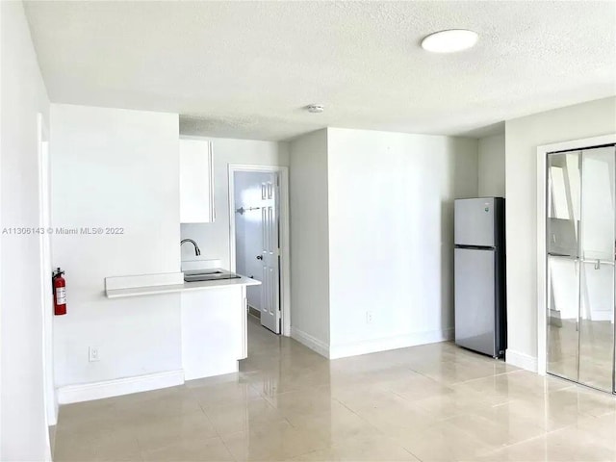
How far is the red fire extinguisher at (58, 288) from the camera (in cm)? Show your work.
Edges: (58, 267), (60, 315)
True span ≈ 35.0 cm
Apparent span = √((60 − 58)² + (315 − 267)²) = 48 px
Focal length ≈ 450 px
Depth = focal length × true span ÷ apparent span = 450 × 35.0 ÷ 48 = 328.1 cm
